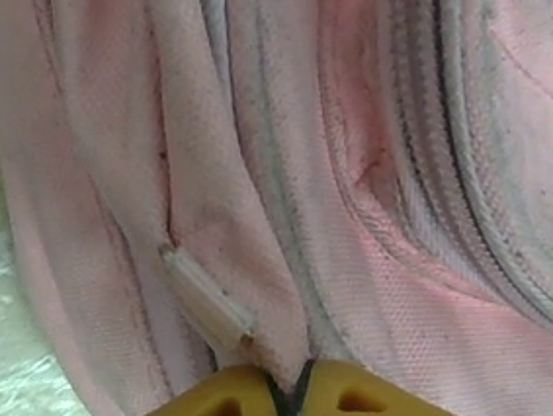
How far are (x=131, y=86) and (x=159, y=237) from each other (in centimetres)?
2.0

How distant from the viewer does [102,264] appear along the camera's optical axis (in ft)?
0.439

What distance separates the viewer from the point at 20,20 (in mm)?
119

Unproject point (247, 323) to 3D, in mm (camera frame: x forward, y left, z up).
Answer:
(92, 3, -13)

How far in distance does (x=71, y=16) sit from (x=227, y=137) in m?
0.029

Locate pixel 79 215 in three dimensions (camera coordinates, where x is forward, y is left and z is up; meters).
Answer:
(0.133, 0.034, -0.001)

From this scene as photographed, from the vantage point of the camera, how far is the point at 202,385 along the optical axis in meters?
0.087

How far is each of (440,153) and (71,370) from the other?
0.309 ft

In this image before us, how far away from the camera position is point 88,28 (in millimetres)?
100

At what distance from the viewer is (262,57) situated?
0.096 meters

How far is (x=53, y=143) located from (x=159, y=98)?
0.039m

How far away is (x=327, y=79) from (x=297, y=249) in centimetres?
2.5

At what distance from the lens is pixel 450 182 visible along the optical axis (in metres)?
0.114

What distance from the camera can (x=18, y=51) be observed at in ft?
0.403

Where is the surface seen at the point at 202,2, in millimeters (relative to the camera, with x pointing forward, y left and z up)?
(90, 9, 25)

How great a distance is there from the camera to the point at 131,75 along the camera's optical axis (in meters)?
0.098

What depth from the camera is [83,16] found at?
0.100 m
